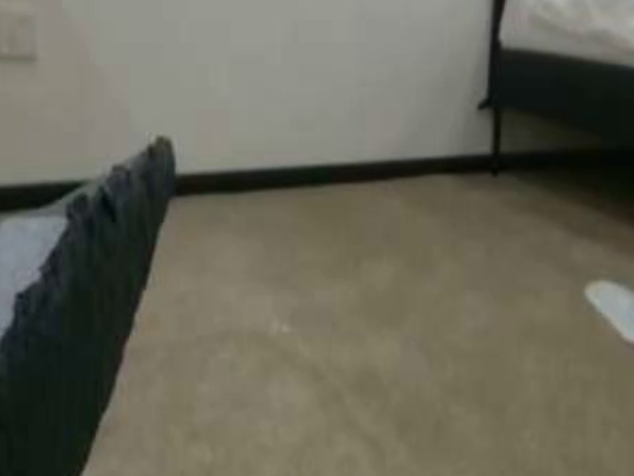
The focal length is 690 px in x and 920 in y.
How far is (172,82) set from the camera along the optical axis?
6.266ft

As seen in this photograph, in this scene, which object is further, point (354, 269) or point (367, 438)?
point (354, 269)

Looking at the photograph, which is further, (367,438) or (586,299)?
(586,299)

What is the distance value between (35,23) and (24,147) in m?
0.232

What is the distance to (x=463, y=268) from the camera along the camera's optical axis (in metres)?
1.508

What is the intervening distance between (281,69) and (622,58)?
954mm

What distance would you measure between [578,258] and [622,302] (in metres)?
0.238

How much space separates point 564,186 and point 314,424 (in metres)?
1.468

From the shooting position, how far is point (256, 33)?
6.480 feet

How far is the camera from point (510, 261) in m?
1.546

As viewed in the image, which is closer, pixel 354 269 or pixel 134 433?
pixel 134 433

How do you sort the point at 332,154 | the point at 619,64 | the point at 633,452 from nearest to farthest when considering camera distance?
1. the point at 633,452
2. the point at 619,64
3. the point at 332,154

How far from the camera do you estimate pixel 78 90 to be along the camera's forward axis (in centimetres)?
182.8

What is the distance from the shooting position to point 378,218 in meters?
1.819

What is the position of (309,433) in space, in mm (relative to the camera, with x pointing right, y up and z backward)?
(-5, -195, -952)

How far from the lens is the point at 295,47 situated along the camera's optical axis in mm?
2025

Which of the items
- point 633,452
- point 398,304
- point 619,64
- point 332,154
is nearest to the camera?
point 633,452

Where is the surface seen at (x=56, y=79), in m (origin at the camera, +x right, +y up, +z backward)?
(-0.646, 0.302, -1.807)

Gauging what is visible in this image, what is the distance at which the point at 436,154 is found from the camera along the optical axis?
225.9 cm

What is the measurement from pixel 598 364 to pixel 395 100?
118.0cm

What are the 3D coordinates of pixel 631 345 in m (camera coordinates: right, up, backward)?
(0.556, -0.144, -1.171)

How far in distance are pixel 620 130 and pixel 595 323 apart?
68.5cm

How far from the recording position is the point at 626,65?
1735mm
